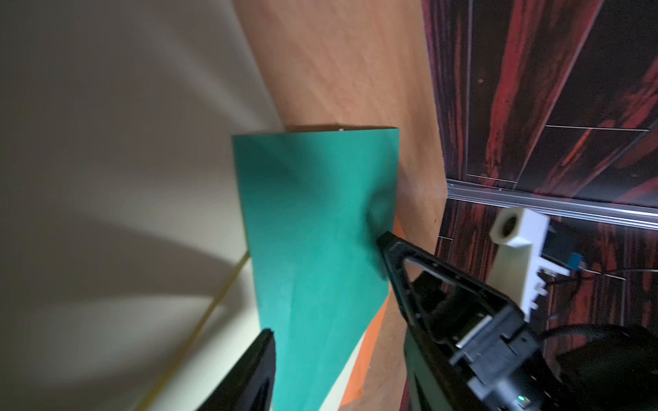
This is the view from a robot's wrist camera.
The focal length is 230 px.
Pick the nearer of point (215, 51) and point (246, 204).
Looks like point (215, 51).

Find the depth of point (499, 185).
It's about 0.609 m away.

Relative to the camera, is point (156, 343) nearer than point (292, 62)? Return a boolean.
true

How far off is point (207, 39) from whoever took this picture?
0.073 m, roughly.

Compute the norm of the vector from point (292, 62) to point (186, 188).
About 0.069 m apart.

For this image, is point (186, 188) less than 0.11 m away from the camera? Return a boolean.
true

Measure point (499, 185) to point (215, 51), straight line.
Close to 0.709 m.

